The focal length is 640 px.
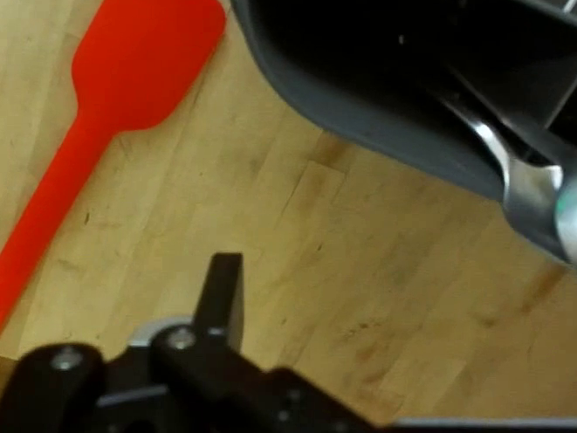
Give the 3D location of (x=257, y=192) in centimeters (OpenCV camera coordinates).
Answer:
(-1.7, -1.4, 36.2)

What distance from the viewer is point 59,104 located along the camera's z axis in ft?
1.08

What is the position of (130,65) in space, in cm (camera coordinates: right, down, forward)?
(-7.8, -7.5, 31.7)

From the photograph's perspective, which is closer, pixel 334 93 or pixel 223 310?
pixel 223 310

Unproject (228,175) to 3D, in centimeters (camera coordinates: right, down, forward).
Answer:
(-3.3, -2.3, 35.6)

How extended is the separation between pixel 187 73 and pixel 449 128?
163 millimetres

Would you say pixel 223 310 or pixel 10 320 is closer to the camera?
pixel 223 310

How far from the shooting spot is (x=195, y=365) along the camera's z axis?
4.26 inches

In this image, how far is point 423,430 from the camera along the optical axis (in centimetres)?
9.4

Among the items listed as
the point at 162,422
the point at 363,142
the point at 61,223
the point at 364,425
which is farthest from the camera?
the point at 61,223

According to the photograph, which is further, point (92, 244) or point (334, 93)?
point (92, 244)

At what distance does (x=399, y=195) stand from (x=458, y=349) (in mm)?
127

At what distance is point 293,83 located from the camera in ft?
0.58

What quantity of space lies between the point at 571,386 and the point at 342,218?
0.22 metres

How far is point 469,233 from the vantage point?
1.252 ft

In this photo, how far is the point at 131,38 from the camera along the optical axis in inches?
12.20

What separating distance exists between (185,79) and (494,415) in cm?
32.1

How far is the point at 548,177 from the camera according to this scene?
174mm

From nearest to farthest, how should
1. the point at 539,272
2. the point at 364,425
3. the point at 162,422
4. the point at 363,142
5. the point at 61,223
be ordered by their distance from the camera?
the point at 364,425
the point at 162,422
the point at 363,142
the point at 61,223
the point at 539,272

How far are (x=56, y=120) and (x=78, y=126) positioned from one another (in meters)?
0.01

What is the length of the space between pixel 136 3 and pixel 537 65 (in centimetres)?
18.9

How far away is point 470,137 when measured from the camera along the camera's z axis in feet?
0.65

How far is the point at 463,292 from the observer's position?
0.40m
